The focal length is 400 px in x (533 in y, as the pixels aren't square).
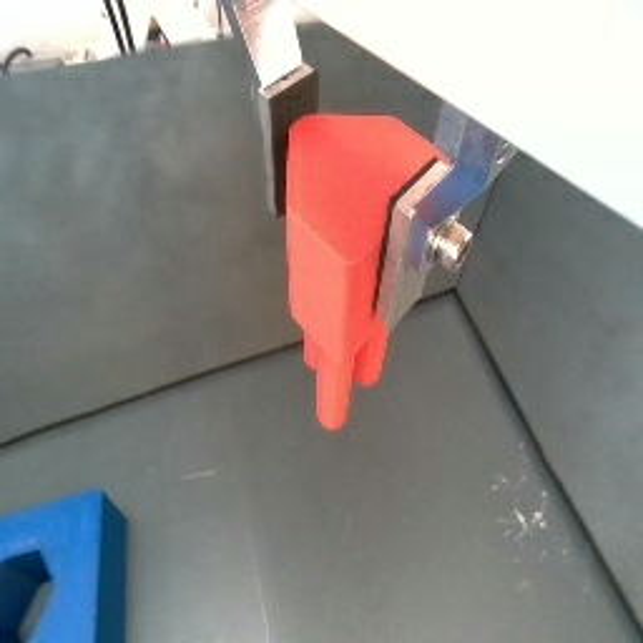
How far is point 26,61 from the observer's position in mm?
661

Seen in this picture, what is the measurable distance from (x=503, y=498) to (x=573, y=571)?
0.195ft

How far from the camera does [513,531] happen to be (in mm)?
310

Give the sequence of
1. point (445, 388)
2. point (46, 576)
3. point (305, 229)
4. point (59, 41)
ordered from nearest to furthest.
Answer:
point (305, 229)
point (46, 576)
point (445, 388)
point (59, 41)

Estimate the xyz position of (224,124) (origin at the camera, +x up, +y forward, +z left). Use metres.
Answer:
(0.128, 0.333, 0.076)

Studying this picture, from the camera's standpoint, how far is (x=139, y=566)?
28.7 centimetres

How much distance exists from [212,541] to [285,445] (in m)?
0.08

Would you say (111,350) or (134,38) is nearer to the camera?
(111,350)

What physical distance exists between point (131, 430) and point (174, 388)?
4.4 cm

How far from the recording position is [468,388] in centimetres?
37.0

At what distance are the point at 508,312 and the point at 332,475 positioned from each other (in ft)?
0.68

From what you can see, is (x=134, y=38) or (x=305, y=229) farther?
(x=134, y=38)

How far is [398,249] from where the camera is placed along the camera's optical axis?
0.385 ft

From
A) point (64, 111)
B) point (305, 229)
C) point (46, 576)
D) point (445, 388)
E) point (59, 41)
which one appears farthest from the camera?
point (59, 41)

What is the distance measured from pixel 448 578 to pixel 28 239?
0.38 m

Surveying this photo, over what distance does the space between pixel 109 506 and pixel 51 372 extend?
11.2 cm

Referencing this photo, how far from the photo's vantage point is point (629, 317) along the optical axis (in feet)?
1.00

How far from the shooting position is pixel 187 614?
10.81 inches

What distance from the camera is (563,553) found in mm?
304

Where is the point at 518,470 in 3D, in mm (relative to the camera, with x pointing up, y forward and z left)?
(-94, 334, -175)

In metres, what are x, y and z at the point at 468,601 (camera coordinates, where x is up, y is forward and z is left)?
(-0.152, 0.286, -0.113)

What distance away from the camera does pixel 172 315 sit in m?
0.34
